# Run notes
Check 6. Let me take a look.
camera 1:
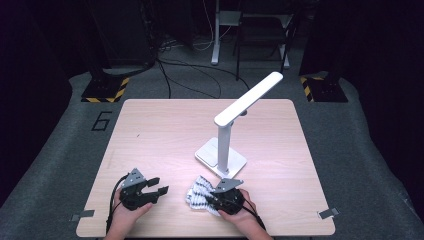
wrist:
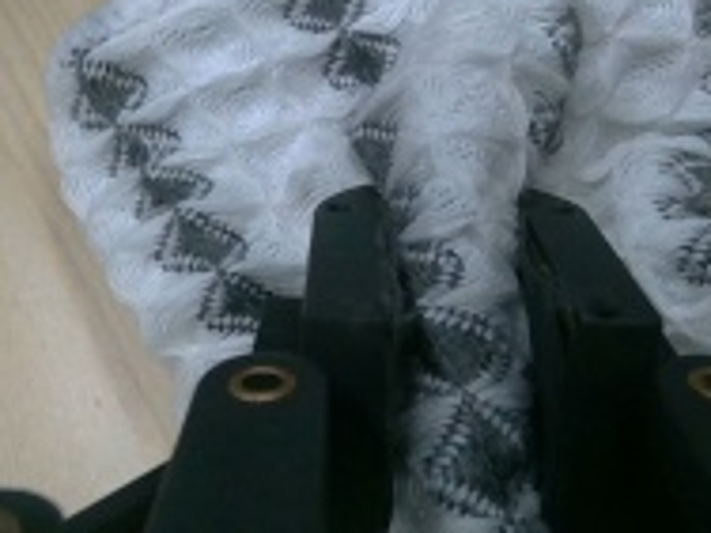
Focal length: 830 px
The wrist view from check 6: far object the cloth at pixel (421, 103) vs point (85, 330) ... point (85, 330)
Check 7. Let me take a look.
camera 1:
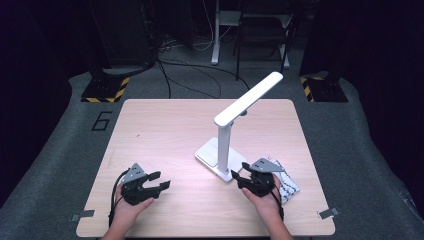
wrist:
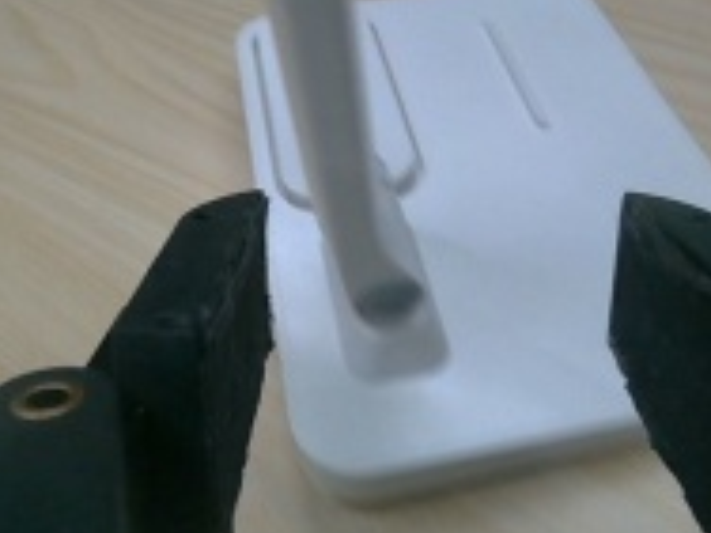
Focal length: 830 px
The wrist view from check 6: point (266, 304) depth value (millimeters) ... 88
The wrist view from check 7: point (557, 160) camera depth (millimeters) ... 220
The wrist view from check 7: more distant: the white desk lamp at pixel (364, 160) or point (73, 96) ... point (73, 96)
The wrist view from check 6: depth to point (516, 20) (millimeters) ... 88
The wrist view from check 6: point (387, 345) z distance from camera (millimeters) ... 71
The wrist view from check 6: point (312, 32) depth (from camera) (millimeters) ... 99
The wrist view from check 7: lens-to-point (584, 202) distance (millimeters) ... 210
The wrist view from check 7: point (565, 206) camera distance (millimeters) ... 209
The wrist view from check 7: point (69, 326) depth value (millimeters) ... 220
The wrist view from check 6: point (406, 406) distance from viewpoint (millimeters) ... 79
